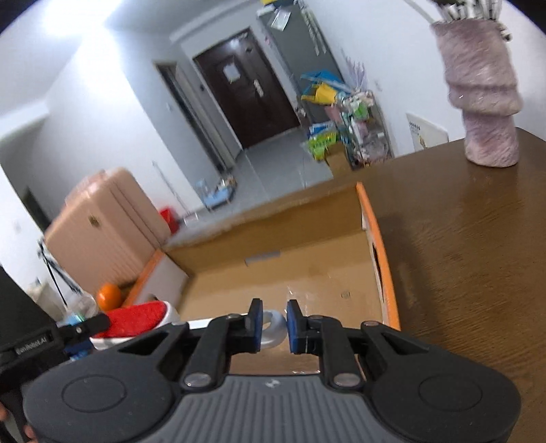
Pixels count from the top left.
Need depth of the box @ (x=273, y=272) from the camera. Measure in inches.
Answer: 12.8
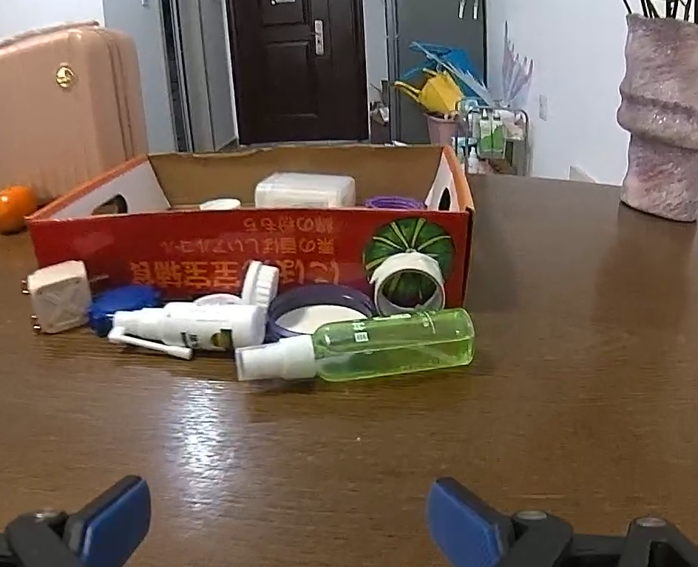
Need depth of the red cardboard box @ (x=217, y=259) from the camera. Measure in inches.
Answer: 14.2
